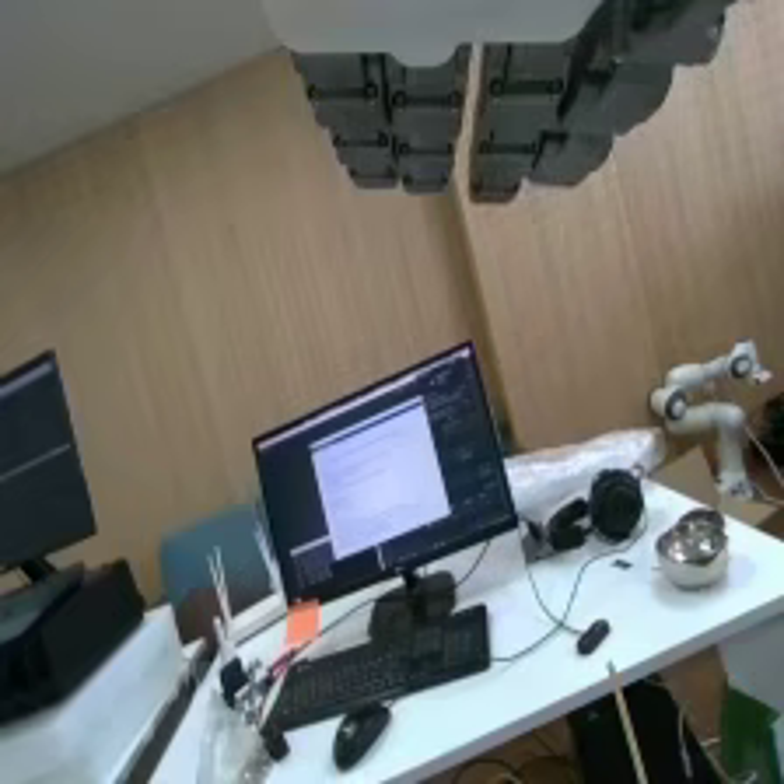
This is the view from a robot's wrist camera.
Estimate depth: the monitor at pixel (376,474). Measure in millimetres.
Approximately 1075 mm.
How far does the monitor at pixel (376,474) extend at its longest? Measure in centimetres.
Looks like 53.6 cm.
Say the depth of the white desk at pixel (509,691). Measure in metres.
The depth is 0.750 m.
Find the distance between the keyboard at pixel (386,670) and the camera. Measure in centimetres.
89.7 cm or so.
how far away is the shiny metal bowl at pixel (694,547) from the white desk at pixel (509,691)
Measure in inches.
approx 14.4 in
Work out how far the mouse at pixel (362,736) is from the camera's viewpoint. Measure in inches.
I'd estimate 29.7 in.
